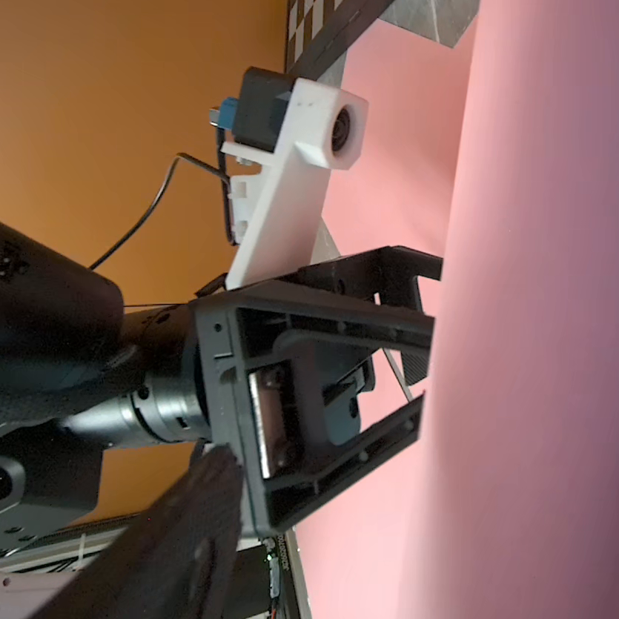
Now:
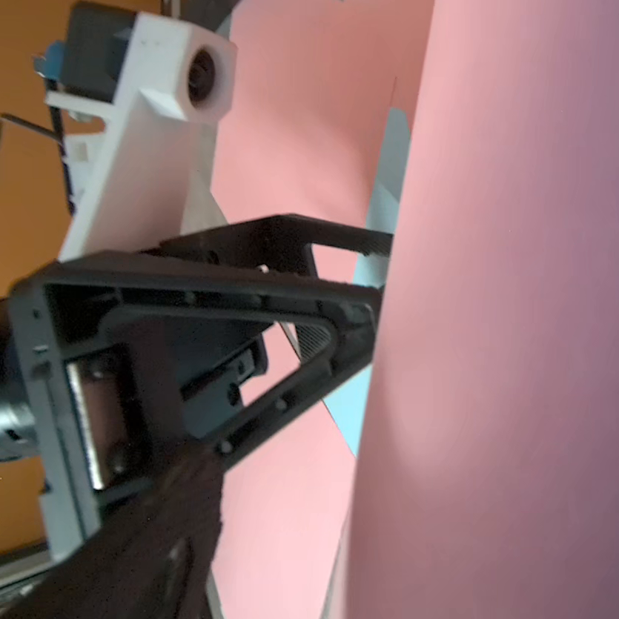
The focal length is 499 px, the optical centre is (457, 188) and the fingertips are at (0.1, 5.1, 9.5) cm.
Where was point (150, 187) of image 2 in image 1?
[295, 223]
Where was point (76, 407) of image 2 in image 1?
[254, 409]
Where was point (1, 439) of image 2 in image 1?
[172, 424]
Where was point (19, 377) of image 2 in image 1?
[196, 376]
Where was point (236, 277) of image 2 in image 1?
[374, 311]
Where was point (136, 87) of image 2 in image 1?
[291, 141]
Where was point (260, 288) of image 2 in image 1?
[394, 322]
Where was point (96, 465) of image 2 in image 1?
[265, 459]
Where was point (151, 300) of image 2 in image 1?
[311, 327]
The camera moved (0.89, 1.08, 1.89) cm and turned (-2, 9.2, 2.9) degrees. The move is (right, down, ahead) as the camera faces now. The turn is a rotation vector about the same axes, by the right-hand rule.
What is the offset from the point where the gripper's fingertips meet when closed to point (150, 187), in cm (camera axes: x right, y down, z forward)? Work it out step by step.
In image 1: (295, 223)
Lens distortion: small
Corrected for the turn = (295, 223) rotated by (2, -9.2, -2.9) degrees = (203, 218)
Shift in x = 203 − 150 = 53 px
Pixels from centre = 203 − 457 = -254 px
Depth = (focal length × move right − pixels from centre × move ahead) ÷ shift = (499 × 0.89 − (-254) × 1.89) ÷ 53 = (444.11 − (-480.06)) ÷ 53 = 924.17 ÷ 53 = 17.4 cm
Right of the camera = (x − centre x) × depth ÷ focal length = (150 − 457) × 17.4 ÷ 499 = -10.7 cm
Down from the camera = (y − centre y) × depth ÷ focal length = (187 − 188) × 17.4 ÷ 499 = 0.0 cm
Offset = (right, down, depth) − fingertips = (-10.7, 0.0, 17.4) − (0.1, 5.1, 9.5) = (-10.8, -5.1, 7.9) cm
Between the fingers? no
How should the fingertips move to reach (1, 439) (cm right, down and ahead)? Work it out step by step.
In image 1: (172, 424)
Lens distortion: small
Corrected for the turn = (172, 424) rotated by (2, -9.2, -2.9) degrees = (74, 446)
Shift in x = 74 − 1 = 73 px
Pixels from centre = 74 − 457 = -383 px
Depth = (focal length × move right − pixels from centre × move ahead) ÷ shift = (499 × 0.89 − (-383) × 1.89) ÷ 73 = (444.11 − (-723.87)) ÷ 73 = 1167.98 ÷ 73 = 16.0 cm
Right of the camera ≈ -14.6 cm
Down from the camera ≈ 7.6 cm
Offset = (right, down, depth) − fingertips = (-14.6, 7.6, 16.0) − (0.1, 5.1, 9.5) = (-14.7, 2.5, 6.5) cm
Between the fingers? no
